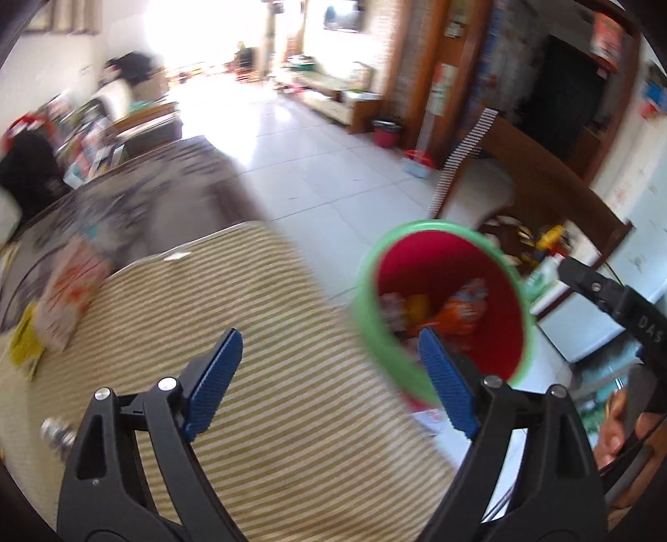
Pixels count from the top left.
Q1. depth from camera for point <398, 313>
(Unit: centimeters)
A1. 39.3

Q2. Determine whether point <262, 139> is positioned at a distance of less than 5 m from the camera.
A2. Yes

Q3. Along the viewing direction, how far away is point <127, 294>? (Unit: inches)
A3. 10.4

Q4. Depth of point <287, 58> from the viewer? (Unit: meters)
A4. 3.049

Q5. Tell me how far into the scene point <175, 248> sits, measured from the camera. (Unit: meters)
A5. 0.321

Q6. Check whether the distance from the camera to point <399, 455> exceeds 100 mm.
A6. Yes

